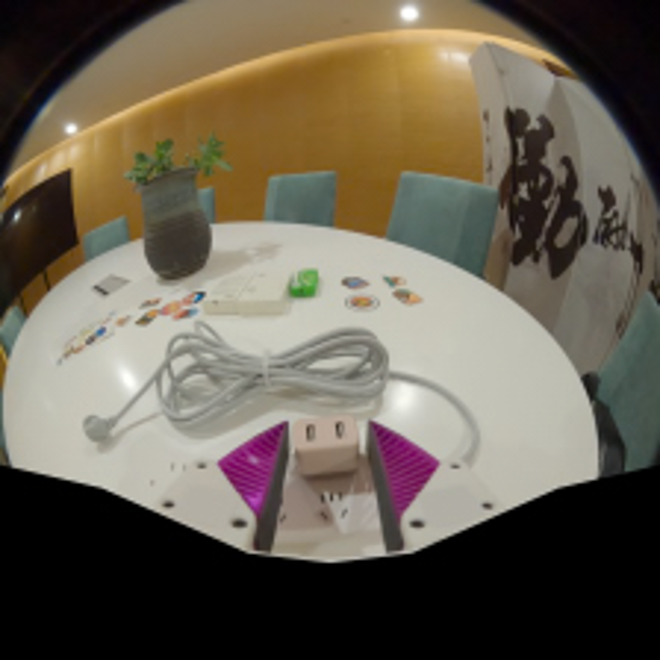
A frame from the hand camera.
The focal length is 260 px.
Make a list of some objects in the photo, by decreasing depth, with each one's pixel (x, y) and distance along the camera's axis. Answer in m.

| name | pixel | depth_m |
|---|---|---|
| teal chair | [207, 195] | 1.391 |
| teal chair | [296, 198] | 1.345 |
| teal chair | [449, 219] | 0.866 |
| gray vase | [178, 234] | 0.508 |
| green plant | [210, 154] | 0.481 |
| round colorful sticker | [175, 307] | 0.457 |
| green packet | [304, 284] | 0.454 |
| round colorful sticker | [360, 302] | 0.435 |
| white power strip | [260, 293] | 0.421 |
| coiled gray cable | [198, 378] | 0.294 |

